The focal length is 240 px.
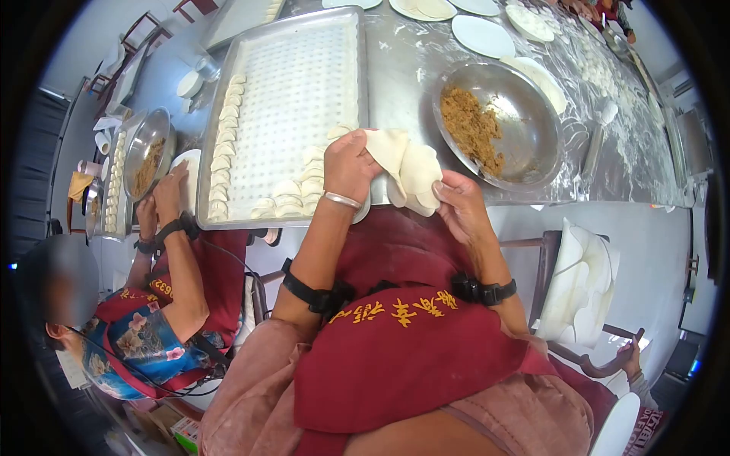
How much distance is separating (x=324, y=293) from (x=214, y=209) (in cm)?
32.7

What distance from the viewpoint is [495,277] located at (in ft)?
1.03

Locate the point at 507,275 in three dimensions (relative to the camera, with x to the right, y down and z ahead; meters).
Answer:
(0.217, 0.077, 0.311)

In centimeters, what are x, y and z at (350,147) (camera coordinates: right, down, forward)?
(-2.3, -10.8, 30.9)

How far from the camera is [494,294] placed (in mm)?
308

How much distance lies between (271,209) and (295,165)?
10.2cm

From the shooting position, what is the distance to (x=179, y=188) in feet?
1.34

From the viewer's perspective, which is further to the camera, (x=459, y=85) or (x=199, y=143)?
(x=199, y=143)

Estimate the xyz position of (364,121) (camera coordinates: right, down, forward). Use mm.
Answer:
(-5, -195, 405)

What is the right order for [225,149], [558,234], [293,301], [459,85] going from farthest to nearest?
1. [558,234]
2. [225,149]
3. [459,85]
4. [293,301]

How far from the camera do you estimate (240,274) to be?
580 mm

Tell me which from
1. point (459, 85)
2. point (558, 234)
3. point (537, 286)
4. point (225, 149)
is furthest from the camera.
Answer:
point (537, 286)

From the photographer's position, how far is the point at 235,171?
461 millimetres

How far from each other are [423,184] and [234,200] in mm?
393

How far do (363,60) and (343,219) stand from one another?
1.146 feet

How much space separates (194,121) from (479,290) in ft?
2.61

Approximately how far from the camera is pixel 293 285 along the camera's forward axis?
30.1 cm

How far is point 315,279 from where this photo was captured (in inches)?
11.93

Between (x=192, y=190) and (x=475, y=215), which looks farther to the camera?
(x=192, y=190)

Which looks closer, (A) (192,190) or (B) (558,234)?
(A) (192,190)

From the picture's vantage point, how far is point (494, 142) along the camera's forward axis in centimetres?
42.3

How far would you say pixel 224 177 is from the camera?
1.435 ft

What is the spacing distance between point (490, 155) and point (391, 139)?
21.6 cm
